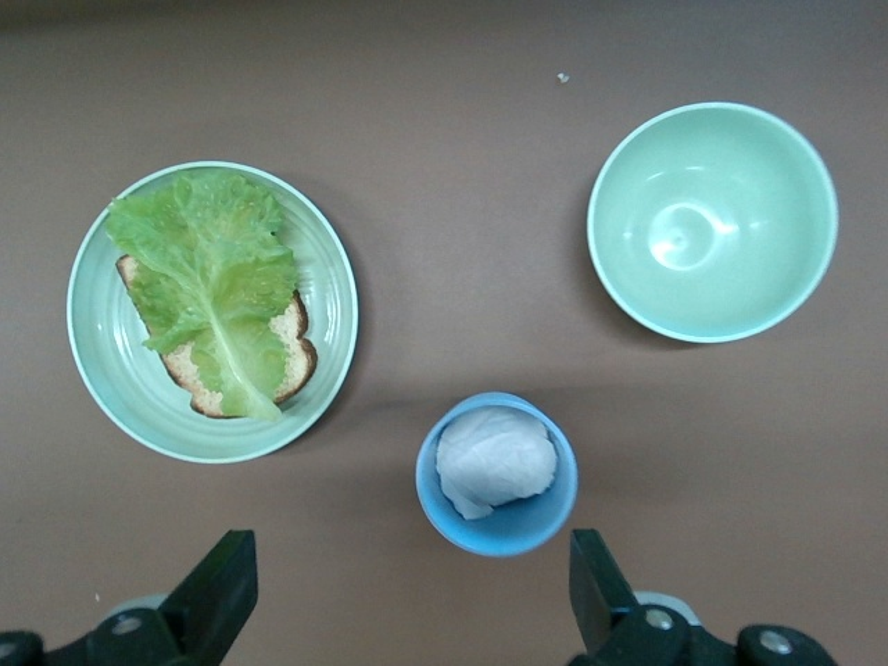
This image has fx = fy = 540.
In gripper coordinates, the offset from the fingertips to the green plate near [125, 375] is two hundred fourteen millimetres left, nineteen millimetres up and two hundred eight millimetres forward.
For alignment with the pale green bowl near [713, 208], the direction of travel is right.
The off-center distance of the light-blue cup near [519, 526] from the gripper centerline is forty-eight millimetres right.
The vertical component of the pale green bowl near [713, 208]'s offset from the gripper axis, in the wrist image, is one hundred twenty-nine millimetres up.
The pale green bowl near [713, 208] lies at roughly three hundred thirty-nine millimetres from the camera.
In the gripper's forward direction, the gap from the tips to the light-blue cup near [519, 526] measures one hundred twenty-one millimetres.
